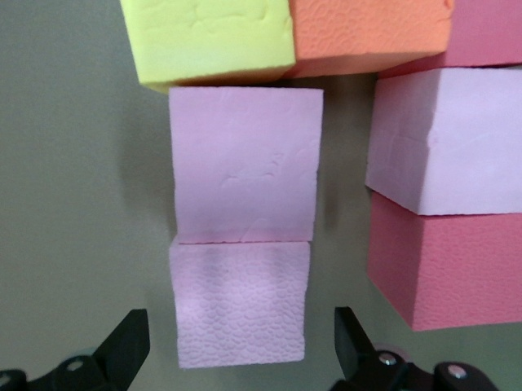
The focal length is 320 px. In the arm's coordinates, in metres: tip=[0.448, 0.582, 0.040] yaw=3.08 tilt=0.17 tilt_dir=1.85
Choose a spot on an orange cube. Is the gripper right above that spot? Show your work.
Orange cube: at (345, 37)
Spot straight below the gripper: (242, 311)
Gap right in the picture ≈ 0.042 m
Gap up in the picture ≈ 0.126 m
Picture right, in the arm's axes = (cos(yaw), sin(yaw)) = (cos(3.08), sin(3.08)) = (-0.998, 0.062)
Picture up, in the arm's axes = (-sin(yaw), cos(yaw)) = (-0.062, -0.998)
Move = gap right · picture right + gap up · picture up = 0.042 · (-0.998, 0.062) + 0.126 · (-0.062, -0.998) = (-0.050, -0.123) m
New position = tip + move = (0.448, 0.582) + (-0.050, -0.123) = (0.398, 0.459) m
Distance to move = √((-0.050)² + (-0.123)²) = 0.133 m
Lined up (within 0.02 m)? 0.133 ≥ 0.02, so no
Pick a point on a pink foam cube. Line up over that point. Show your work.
Pink foam cube: at (245, 142)
Spot straight below the gripper: (242, 311)
Gap right in the picture ≈ 0.005 m
Gap up in the picture ≈ 0.088 m
Picture right, in the arm's axes = (cos(yaw), sin(yaw)) = (cos(3.08), sin(3.08)) = (-0.998, 0.062)
Picture up, in the arm's axes = (-sin(yaw), cos(yaw)) = (-0.062, -0.998)
Move = gap right · picture right + gap up · picture up = 0.005 · (-0.998, 0.062) + 0.088 · (-0.062, -0.998) = (-0.010, -0.088) m
New position = tip + move = (0.448, 0.582) + (-0.010, -0.088) = (0.438, 0.494) m
Distance to move = √((-0.010)² + (-0.088)²) = 0.089 m
Already lined up (within 0.02 m)? 0.089 ≥ 0.02, so no
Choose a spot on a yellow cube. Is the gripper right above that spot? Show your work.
Yellow cube: at (188, 42)
Spot straight below the gripper: (242, 311)
Gap right in the picture ≈ -0.015 m
Gap up in the picture ≈ 0.124 m
Picture right, in the arm's axes = (cos(yaw), sin(yaw)) = (cos(3.08), sin(3.08)) = (-0.998, 0.062)
Picture up, in the arm's axes = (-sin(yaw), cos(yaw)) = (-0.062, -0.998)
Move = gap right · picture right + gap up · picture up = -0.015 · (-0.998, 0.062) + 0.124 · (-0.062, -0.998) = (0.007, -0.125) m
New position = tip + move = (0.448, 0.582) + (0.007, -0.125) = (0.455, 0.457) m
Distance to move = √(0.007² + (-0.125)²) = 0.125 m
Lined up (within 0.02 m)? 0.125 ≥ 0.02, so no
